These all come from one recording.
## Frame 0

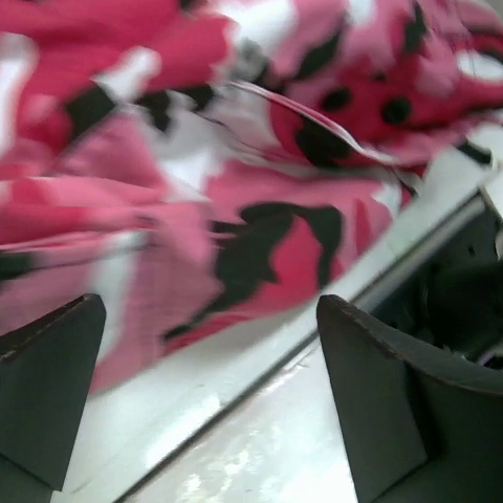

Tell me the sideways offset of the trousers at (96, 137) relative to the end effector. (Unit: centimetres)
Left: 5.3 cm.

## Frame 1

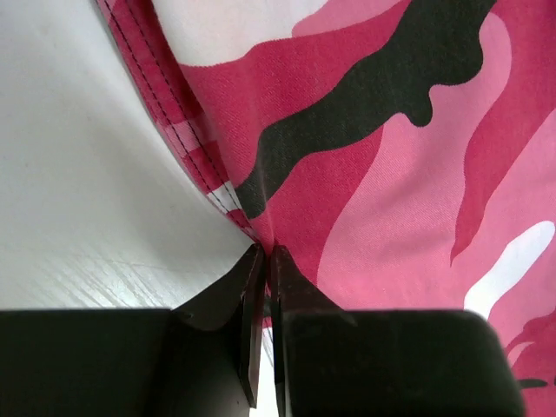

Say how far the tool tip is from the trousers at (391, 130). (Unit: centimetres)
Approximately 7.5 cm.

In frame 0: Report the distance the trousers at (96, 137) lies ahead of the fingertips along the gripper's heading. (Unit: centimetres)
Approximately 8.2 cm.

